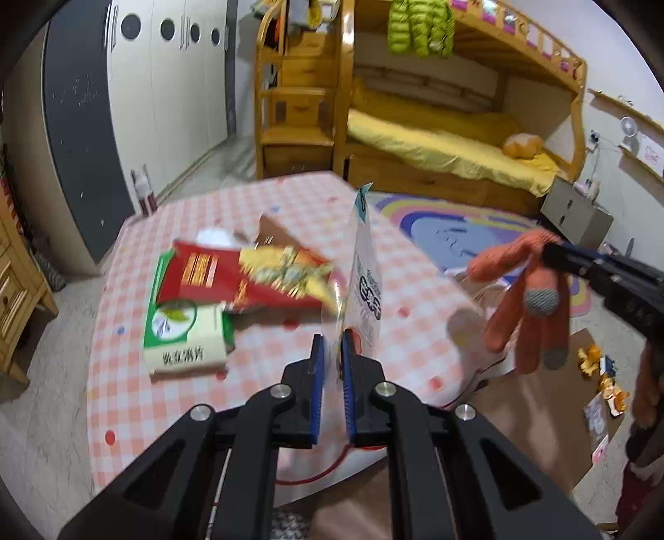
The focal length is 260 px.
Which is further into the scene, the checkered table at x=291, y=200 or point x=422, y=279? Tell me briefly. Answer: It would be the checkered table at x=291, y=200.
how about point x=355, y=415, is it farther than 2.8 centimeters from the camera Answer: yes
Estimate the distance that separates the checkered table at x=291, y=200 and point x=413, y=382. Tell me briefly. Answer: Around 34.1 centimeters.
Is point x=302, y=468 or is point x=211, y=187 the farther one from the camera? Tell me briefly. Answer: point x=211, y=187
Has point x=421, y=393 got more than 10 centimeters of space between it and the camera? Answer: yes
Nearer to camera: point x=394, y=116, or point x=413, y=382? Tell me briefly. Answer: It looks like point x=413, y=382 is nearer.
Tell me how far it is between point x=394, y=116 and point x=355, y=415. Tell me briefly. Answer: It comes to 235.6 centimeters.
